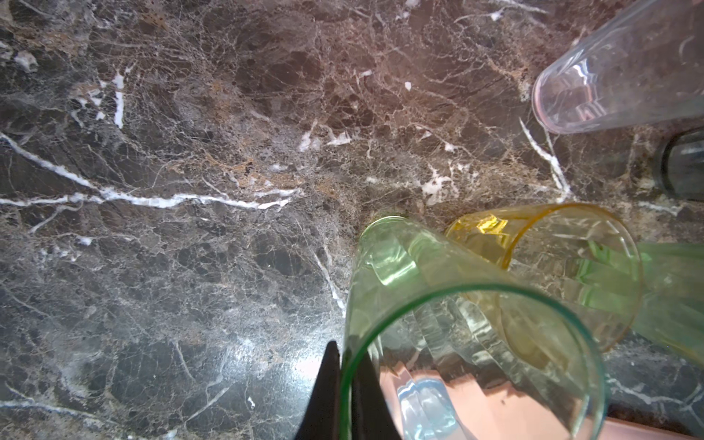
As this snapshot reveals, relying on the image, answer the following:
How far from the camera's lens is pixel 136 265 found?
0.204 metres

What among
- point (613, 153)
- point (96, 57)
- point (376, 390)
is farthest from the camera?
point (613, 153)

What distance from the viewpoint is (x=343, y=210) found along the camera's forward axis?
0.700 ft

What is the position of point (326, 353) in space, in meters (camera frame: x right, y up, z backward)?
(-0.006, -0.045, -0.084)

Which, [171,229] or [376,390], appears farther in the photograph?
[171,229]

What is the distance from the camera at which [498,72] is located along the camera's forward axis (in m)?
0.217

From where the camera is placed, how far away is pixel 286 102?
206mm

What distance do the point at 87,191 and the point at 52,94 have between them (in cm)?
7.5

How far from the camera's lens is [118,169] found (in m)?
0.199

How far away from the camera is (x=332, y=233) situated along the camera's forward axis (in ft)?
0.702

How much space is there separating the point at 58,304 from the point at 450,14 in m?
0.397

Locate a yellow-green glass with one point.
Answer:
[438, 304]

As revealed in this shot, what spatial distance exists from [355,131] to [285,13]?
105mm

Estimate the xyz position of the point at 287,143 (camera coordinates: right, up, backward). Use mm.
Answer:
(-48, 54, -207)

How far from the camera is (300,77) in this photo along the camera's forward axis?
0.205m

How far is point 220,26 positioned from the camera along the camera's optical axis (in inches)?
7.83

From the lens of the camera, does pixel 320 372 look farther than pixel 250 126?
No

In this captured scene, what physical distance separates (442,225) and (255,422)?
9.15 inches
